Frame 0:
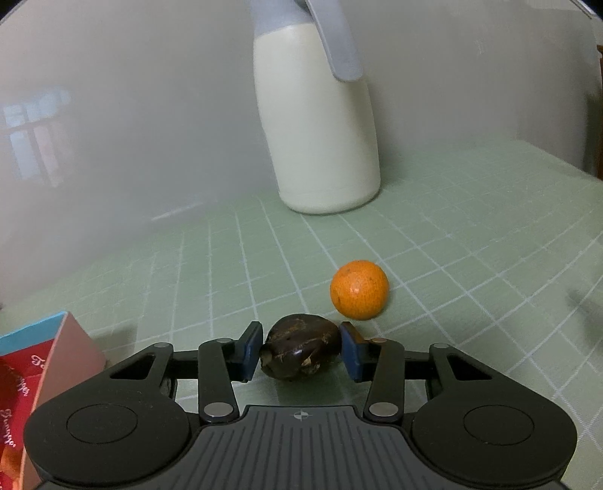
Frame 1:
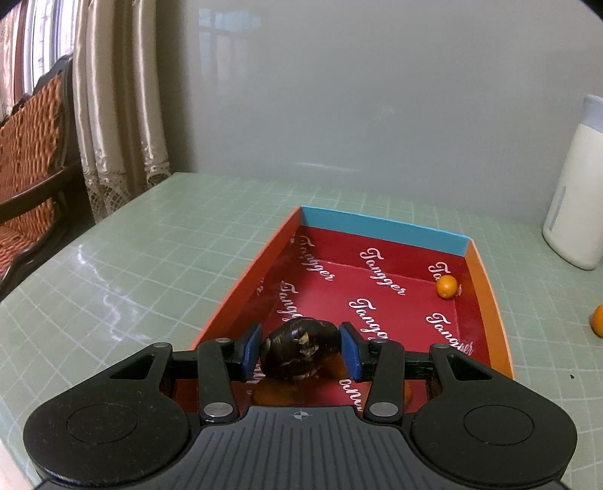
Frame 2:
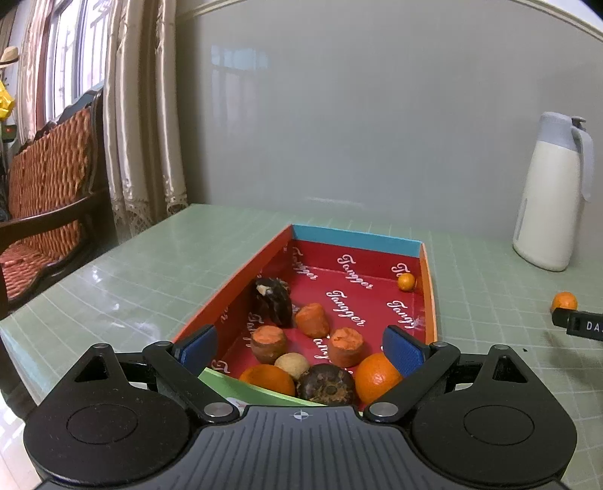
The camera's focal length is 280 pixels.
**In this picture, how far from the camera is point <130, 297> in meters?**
0.298

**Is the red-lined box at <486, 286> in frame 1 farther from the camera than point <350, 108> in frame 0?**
No

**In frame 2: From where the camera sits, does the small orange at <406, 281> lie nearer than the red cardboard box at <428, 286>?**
No

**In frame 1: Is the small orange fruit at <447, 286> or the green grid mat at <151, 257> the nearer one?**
small orange fruit

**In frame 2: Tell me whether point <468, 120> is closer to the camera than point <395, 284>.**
No

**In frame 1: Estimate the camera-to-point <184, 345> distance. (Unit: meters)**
0.192

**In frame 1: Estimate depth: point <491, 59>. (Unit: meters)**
0.273

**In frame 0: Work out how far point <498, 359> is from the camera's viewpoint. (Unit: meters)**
0.130

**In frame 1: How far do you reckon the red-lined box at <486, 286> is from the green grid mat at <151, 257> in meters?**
0.321

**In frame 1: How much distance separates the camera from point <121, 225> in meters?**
0.342

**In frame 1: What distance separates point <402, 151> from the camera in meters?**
0.417

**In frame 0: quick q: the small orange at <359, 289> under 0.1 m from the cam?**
No

